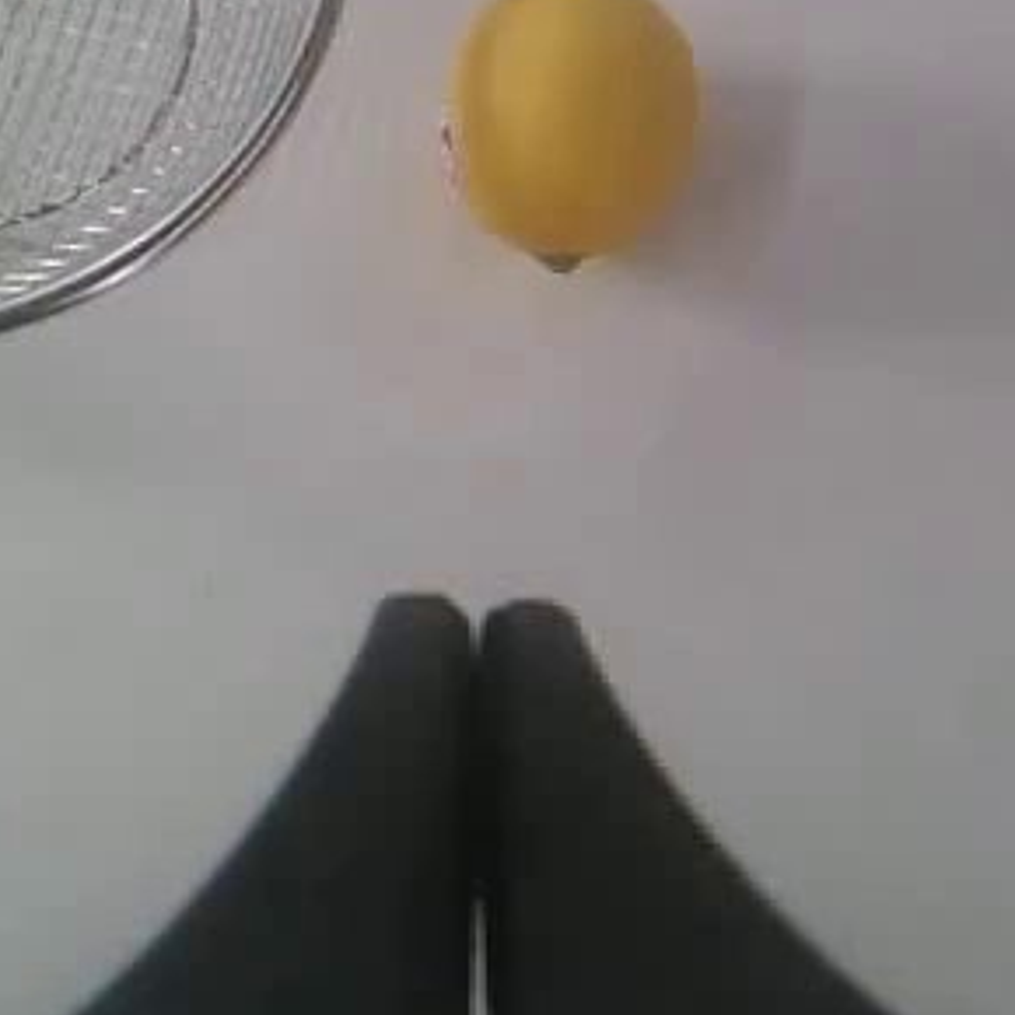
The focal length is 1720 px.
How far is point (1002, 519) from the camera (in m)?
0.39
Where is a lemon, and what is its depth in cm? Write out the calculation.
Location: (575, 110)
Edges: (449, 120), (698, 120)
Span in the image = 698 - 449 = 249 px
Actual span ~ 5.6 cm
Distance = focal length * actual span / span in the image = 1720 * 5.6 / 249 = 38.7 cm
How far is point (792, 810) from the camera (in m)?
0.37
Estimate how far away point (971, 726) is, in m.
0.37
